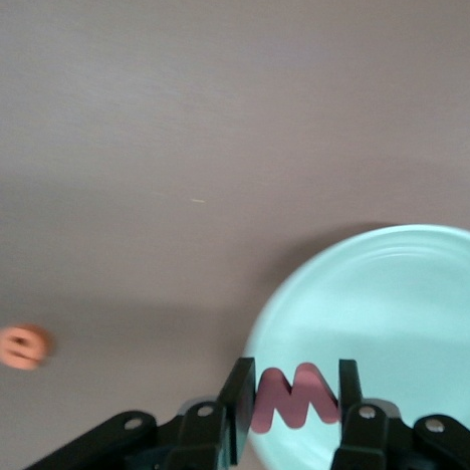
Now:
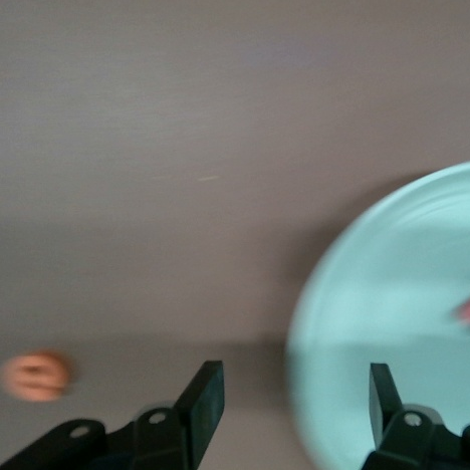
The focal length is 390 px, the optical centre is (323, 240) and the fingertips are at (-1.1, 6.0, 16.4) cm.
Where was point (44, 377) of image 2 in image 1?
[27, 349]
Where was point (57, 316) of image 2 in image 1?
[47, 297]
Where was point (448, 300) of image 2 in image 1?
[390, 313]
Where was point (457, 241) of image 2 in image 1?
[402, 272]
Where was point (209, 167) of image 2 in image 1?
[201, 190]
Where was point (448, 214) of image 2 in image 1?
[396, 258]
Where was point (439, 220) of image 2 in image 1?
[389, 261]
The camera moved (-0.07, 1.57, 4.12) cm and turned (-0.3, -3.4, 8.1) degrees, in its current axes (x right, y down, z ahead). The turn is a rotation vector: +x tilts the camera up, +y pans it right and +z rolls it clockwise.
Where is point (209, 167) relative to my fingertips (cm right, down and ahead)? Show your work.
Same point in image 1: (201, 190)
Lens distortion: small
With the camera's turn undone = (201, 190) rotated by (0.3, 3.4, -8.1) degrees = (220, 205)
Disparity in y = 205 - 167 = 38 px
Pixels from centre = 205 - 240 = -35 px
Depth = (focal length × move down - pixels from centre × move ahead) / disparity = (390 × 1.57 - (-35) × 4.12) / 38 = (612.3 - (-144.2)) / 38 = 756.5 / 38 = 19.9 cm
Right of the camera = (x - centre x) × depth / focal length = (209 - 323) × 19.9 / 390 = -5.8 cm
Down from the camera = (y - centre y) × depth / focal length = (167 - 240) × 19.9 / 390 = -3.7 cm
Offset = (right, down, depth) - fingertips = (-5.8, -3.7, 19.9) - (-1.1, 6.0, 16.4) = (-4.7, -9.7, 3.5) cm
Would closing now pinch that exact spot? no
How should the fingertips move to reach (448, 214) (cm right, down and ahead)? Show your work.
Same point in image 1: (396, 258)
Lens distortion: small
With the camera's turn undone = (396, 258) rotated by (0.3, 3.4, -8.1) degrees = (422, 244)
Disparity in y = 244 - 214 = 30 px
Pixels from centre = 244 - 240 = 4 px
Depth = (focal length × move down - pixels from centre × move ahead) / disparity = (390 × 1.57 - 4 × 4.12) / 30 = (612.3 - 16.48) / 30 = 595.82 / 30 = 19.9 cm
Right of the camera = (x - centre x) × depth / focal length = (448 - 323) × 19.9 / 390 = 6.4 cm
Down from the camera = (y - centre y) × depth / focal length = (214 - 240) × 19.9 / 390 = -1.3 cm
Offset = (right, down, depth) - fingertips = (6.4, -1.3, 19.9) - (-1.1, 6.0, 16.4) = (7.5, -7.3, 3.5) cm
Would closing now pinch that exact spot? no
